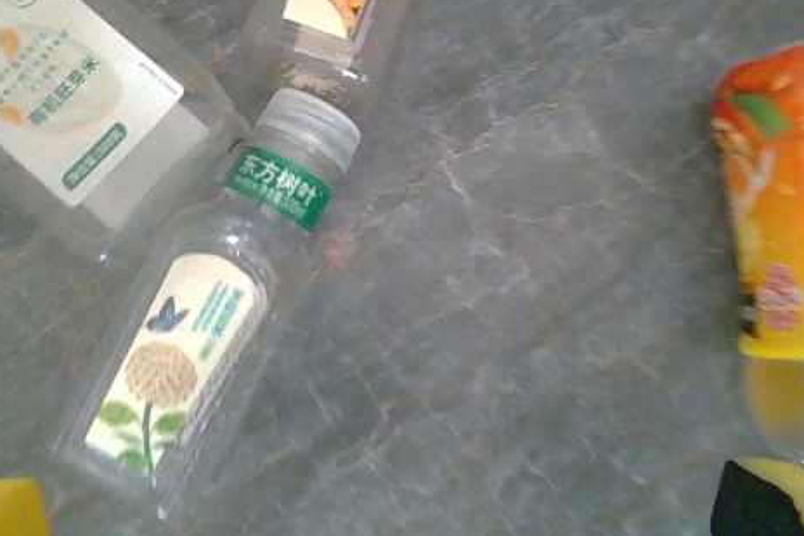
To align with the gripper, the white-labelled bottle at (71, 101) must be shifted in the image frame to the right.
To line up with the gripper, the orange label at (799, 115) must be moved to the left in this image.
Compared with the white label at (21, 58), the jaws are further to the right in the image.
